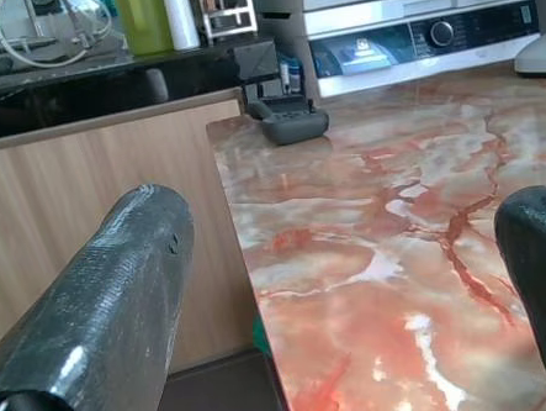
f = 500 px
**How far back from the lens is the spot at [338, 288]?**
32.2 cm.

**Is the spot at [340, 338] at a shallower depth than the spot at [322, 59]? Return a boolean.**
True

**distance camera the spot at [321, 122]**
64.7 cm.

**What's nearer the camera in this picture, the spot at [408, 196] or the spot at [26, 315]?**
The spot at [26, 315].

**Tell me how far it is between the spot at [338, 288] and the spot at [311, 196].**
16.6 cm.

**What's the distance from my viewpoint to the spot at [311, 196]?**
47.6 cm.

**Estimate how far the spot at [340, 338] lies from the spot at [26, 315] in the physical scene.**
22.6 cm.

